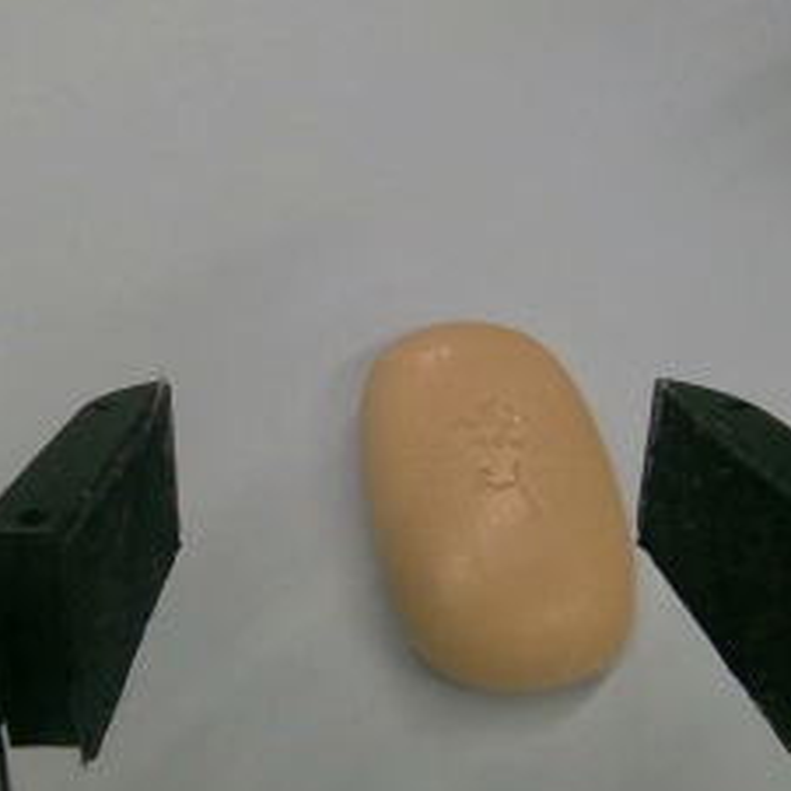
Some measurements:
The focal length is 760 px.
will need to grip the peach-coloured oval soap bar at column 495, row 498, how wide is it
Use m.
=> About 0.055 m.
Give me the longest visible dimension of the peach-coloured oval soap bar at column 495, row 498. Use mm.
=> About 87 mm.
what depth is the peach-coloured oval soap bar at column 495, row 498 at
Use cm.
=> About 16.3 cm.
